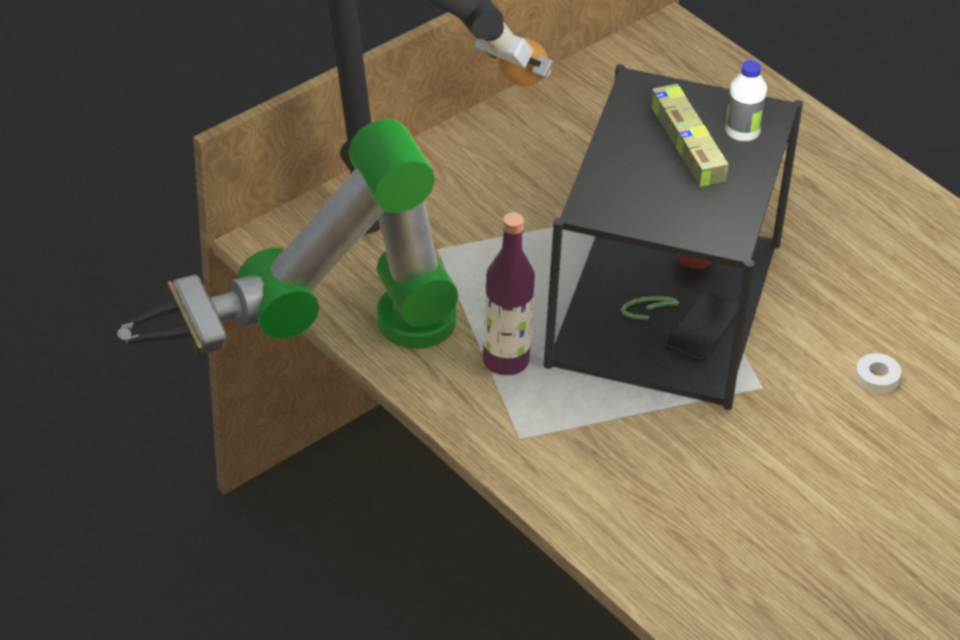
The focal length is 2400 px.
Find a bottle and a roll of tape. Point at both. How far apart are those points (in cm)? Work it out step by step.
Bottle: pixel (746, 103), depth ≈ 371.2 cm
Roll of tape: pixel (874, 380), depth ≈ 380.9 cm
Difference across the image ≈ 48.2 cm
Depth difference = 380.9 - 371.2 = 9.7 cm
Distance = √(difference across the image² + depth difference²) = √(48.2² + 9.7²) = 49.2 cm
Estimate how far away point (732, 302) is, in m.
3.919
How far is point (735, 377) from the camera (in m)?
3.726
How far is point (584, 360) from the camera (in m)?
3.825
